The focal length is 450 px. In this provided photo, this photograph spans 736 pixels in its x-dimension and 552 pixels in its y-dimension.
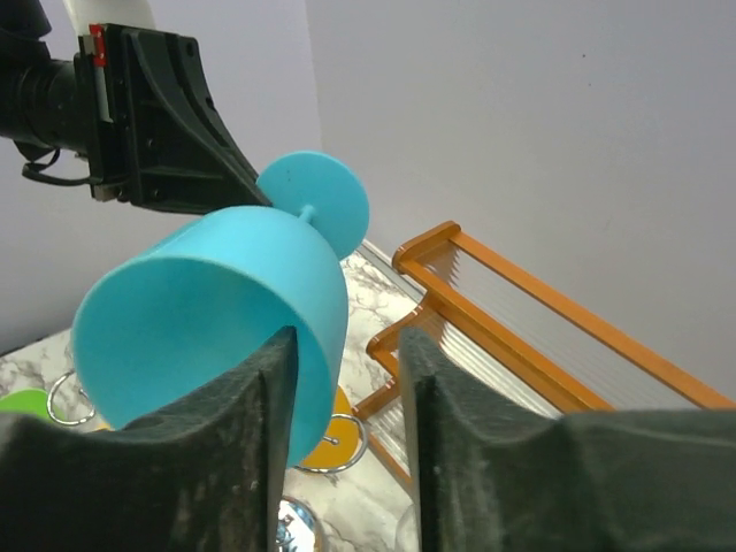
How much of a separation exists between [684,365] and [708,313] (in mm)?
81

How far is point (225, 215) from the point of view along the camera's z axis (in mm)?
167

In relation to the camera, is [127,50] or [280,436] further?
[127,50]

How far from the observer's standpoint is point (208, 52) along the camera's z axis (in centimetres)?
78.6

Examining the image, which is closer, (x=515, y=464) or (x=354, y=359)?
(x=515, y=464)

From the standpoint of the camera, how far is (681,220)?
473 mm

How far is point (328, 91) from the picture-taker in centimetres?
92.1

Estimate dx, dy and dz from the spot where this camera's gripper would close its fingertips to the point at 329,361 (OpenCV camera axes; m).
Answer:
(-0.006, 0.008, -0.007)

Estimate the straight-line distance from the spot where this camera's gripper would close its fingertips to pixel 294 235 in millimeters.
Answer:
45

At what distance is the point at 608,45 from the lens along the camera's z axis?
18.10 inches

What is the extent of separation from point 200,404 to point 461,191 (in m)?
0.689

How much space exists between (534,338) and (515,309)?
44 millimetres

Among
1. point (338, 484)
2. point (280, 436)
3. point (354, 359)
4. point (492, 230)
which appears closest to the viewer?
point (280, 436)

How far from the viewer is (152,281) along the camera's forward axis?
0.155 meters

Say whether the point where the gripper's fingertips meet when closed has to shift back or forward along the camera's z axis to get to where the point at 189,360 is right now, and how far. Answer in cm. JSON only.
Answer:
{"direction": "forward", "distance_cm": 2.2}

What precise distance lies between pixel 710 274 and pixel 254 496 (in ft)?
1.786

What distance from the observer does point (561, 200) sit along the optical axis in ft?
1.912

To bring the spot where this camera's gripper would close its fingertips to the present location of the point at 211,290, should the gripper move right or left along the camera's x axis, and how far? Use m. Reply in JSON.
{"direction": "left", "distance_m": 0.056}

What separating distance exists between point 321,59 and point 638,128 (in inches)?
24.78

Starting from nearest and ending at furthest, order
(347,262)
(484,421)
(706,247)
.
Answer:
(484,421), (706,247), (347,262)

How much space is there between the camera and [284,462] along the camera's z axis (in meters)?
0.116

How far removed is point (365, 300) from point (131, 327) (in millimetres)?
757

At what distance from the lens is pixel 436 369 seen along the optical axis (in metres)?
0.102

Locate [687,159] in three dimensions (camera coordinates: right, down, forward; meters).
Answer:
(0.315, -0.118, 0.445)

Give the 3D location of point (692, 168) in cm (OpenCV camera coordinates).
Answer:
(32.0, -10.9, 44.4)

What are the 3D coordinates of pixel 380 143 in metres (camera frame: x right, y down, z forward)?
(0.019, -0.255, 0.855)

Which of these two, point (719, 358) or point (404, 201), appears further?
point (404, 201)
